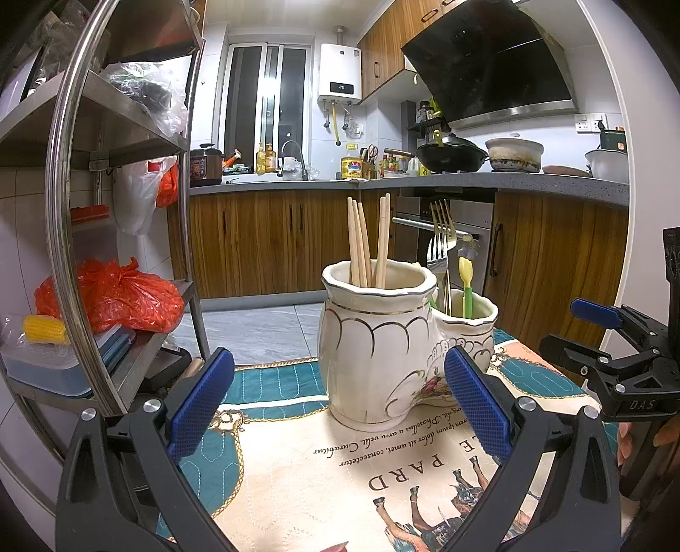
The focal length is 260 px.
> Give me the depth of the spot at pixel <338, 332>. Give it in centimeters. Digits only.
17.3
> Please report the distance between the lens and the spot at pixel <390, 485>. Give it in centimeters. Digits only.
14.1
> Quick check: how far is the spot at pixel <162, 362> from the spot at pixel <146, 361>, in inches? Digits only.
14.4
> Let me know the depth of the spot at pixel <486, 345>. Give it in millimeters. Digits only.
197
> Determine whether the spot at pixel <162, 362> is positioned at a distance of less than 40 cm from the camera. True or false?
false
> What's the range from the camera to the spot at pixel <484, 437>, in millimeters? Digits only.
62
